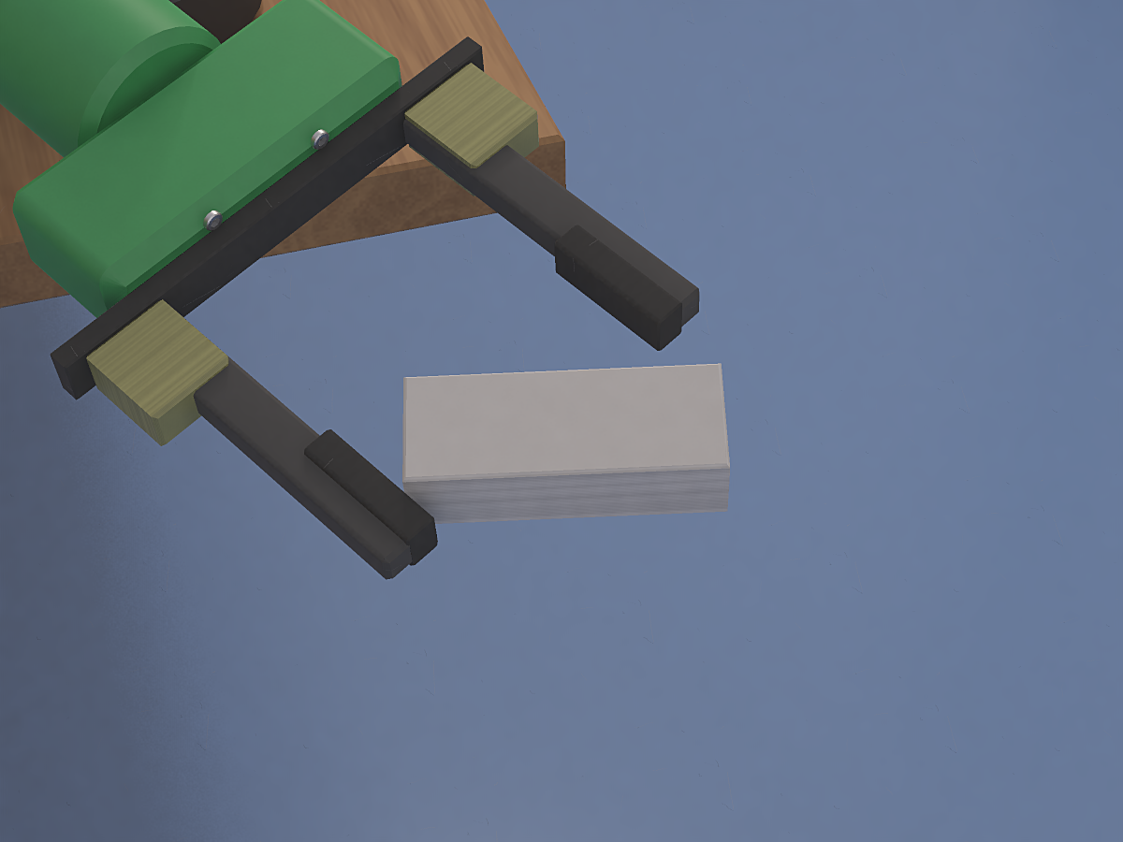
1. Camera distance of the block at (x=566, y=443)?
A. 0.49 metres B. 0.73 metres
A.
2. How far apart, point to point, are the spot at pixel (x=242, y=4) and the spot at pixel (x=829, y=94)?
A. 1.42 metres B. 3.00 metres C. 0.67 metres D. 0.31 metres
A.
3. What depth would a depth sensor at the camera report for the spot at pixel (x=546, y=232)?
A. 0.85 metres B. 0.53 metres C. 1.36 metres D. 0.33 metres
B.
